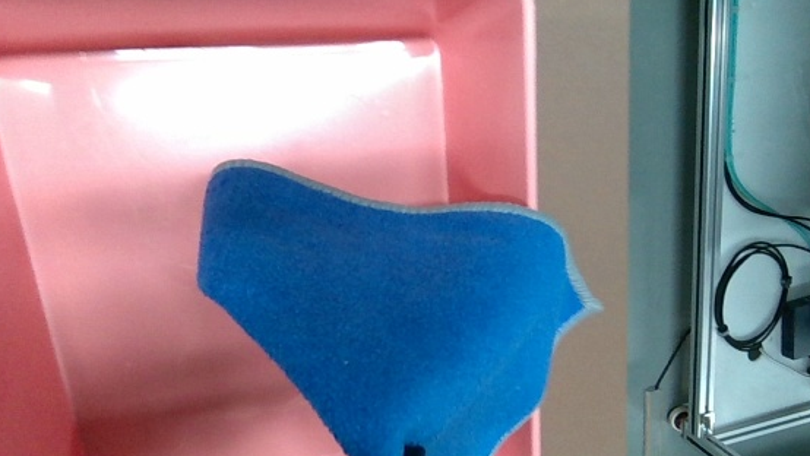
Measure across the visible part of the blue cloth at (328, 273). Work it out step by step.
Real size ~ 16.7 cm
Endpoints: (205, 202), (542, 397)
Size in pixels = sqrt((542 - 205)**2 + (397 - 202)**2) = 389 px
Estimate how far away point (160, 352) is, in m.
0.311
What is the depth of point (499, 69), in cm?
24.5
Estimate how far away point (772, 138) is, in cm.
115.0
